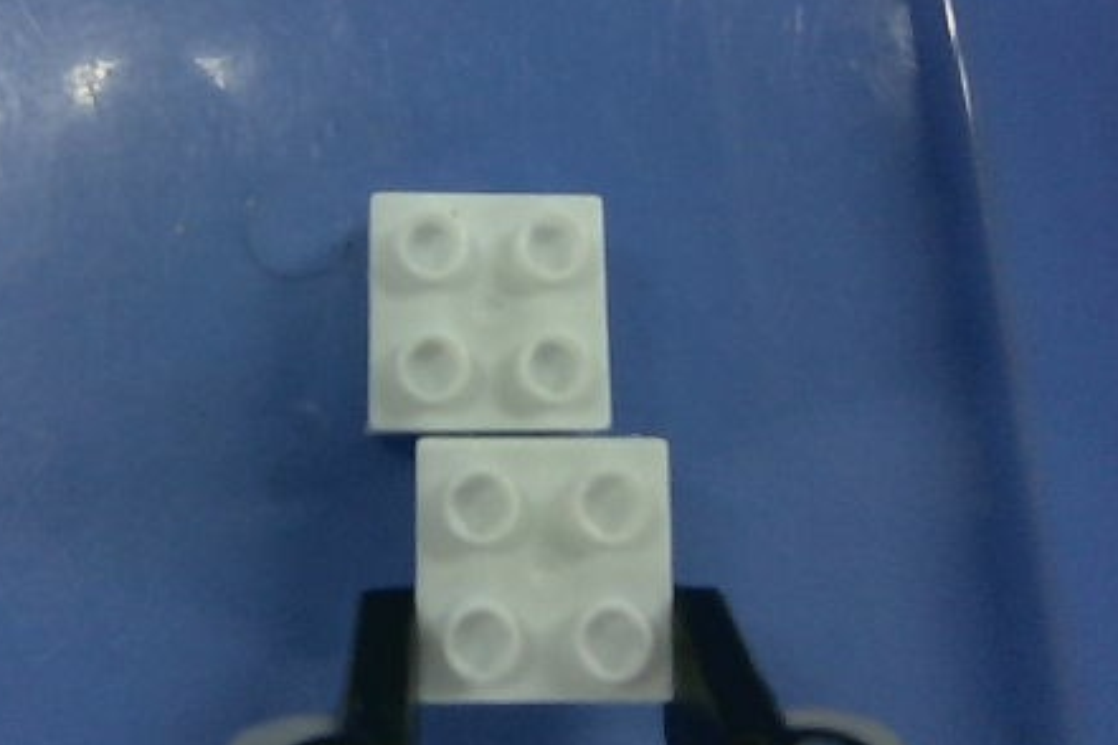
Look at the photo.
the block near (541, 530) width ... 3.1 centimetres.
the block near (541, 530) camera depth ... 14.5 centimetres.
